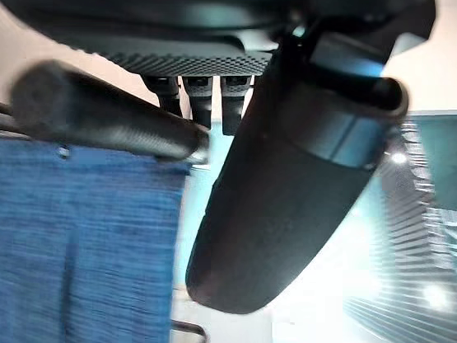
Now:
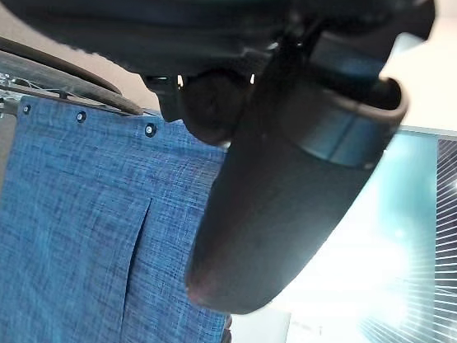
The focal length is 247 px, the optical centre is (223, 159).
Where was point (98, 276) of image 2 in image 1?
[28, 323]
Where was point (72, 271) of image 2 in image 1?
[1, 324]
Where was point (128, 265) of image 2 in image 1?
[59, 304]
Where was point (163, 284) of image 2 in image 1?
[97, 315]
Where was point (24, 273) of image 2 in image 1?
out of view
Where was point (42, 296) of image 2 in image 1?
out of view
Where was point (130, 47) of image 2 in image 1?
on the gripper
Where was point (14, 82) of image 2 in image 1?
out of view
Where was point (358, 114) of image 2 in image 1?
on the gripper
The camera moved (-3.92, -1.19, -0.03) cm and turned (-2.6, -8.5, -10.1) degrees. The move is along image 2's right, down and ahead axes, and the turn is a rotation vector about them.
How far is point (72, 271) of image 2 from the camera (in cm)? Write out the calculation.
Match in image 1: (1, 324)
Lens distortion: too large to triangulate
Depth ≈ 28.5 cm
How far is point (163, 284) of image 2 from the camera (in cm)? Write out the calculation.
Match in image 1: (97, 315)
Lens distortion: small
Corrected for the turn = (97, 315) rotated by (2.6, 8.5, 10.1) degrees = (121, 271)
Disparity in x = 121 - 163 = -42 px
Pixels from centre = 121 - 223 = -102 px
Depth = (focal length · move right - pixels from centre · move ahead) / disparity = (247 · (-3.92) - (-102) · (-0.03)) / (-42) = (-968.24 - 3.06) / (-42) = -971.3 / (-42) = 23.1 cm
